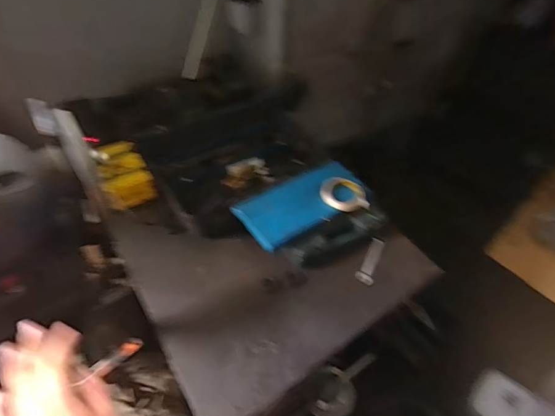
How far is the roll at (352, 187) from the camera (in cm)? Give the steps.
Edge pixels: (320, 188), (369, 204)
Real span ≈ 13.1 cm
Span in the image = √((369 - 320)² + (204 - 188)²) = 52 px
Focal length ≈ 350 px
Depth = focal length × real span / span in the image = 350 × 13.1 / 52 = 88.2 cm
